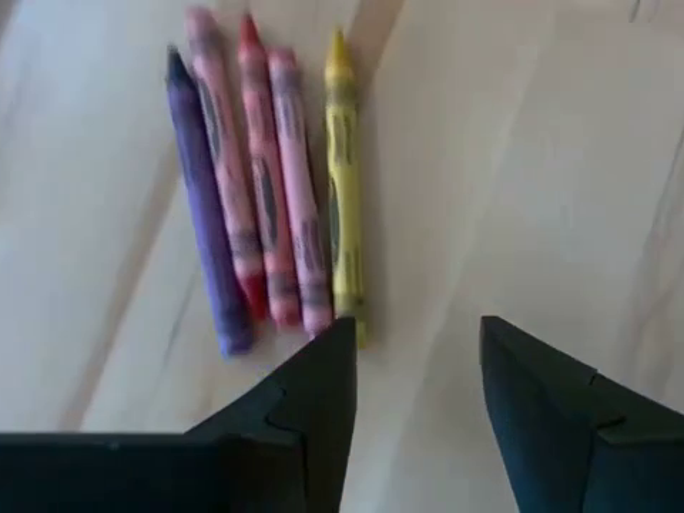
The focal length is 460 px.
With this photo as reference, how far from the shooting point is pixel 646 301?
4.71 inches

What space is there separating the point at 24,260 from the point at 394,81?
120mm

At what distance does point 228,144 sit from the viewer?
134mm

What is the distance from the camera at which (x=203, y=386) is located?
5.24 inches

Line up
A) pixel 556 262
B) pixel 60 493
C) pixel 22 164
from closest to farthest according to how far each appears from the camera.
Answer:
pixel 60 493
pixel 556 262
pixel 22 164

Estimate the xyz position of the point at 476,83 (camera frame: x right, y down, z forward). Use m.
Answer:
(0.039, -0.050, 0.130)

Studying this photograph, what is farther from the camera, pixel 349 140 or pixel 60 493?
pixel 349 140

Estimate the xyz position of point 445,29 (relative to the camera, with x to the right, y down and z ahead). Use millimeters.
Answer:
(30, -66, 132)

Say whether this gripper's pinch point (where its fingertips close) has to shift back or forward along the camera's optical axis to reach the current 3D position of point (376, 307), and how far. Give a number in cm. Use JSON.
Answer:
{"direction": "forward", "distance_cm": 2.1}

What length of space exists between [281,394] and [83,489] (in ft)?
0.110

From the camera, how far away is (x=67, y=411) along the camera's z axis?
0.450 ft

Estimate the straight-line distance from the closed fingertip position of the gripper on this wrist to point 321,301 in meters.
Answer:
0.032

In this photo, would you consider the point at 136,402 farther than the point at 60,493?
Yes

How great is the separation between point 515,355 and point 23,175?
0.481ft

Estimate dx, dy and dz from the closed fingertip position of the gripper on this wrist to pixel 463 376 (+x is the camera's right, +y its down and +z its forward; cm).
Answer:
(1.4, 1.3, 1.6)

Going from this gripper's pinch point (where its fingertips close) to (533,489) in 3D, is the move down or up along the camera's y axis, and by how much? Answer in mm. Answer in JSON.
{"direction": "down", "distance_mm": 20}

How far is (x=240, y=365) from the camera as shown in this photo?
0.434 ft

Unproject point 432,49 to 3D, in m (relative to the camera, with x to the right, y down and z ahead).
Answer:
(0.026, -0.060, 0.132)

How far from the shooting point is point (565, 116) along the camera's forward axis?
0.126 meters

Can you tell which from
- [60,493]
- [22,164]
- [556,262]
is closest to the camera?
[60,493]

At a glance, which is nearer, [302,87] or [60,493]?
[60,493]

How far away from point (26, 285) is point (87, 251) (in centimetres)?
2.1

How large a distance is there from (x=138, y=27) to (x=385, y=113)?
0.079m

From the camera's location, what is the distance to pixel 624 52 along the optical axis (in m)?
0.126

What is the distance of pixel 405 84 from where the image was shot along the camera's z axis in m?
0.133

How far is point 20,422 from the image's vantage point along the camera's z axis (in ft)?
0.455

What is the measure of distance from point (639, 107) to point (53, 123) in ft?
0.562
